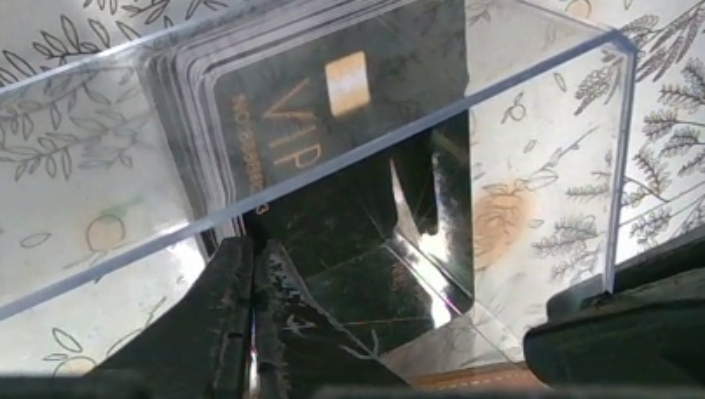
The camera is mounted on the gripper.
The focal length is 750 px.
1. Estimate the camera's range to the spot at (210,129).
Maybe 14.1 centimetres.
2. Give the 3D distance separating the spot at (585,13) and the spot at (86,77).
Close to 13.2 centimetres.
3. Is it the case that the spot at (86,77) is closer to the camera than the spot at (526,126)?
Yes
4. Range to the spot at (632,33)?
Around 21.7 centimetres.
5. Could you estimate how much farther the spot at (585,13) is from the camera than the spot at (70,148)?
About 6.0 centimetres further away.
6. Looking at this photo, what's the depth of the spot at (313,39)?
That's 14.6 centimetres.
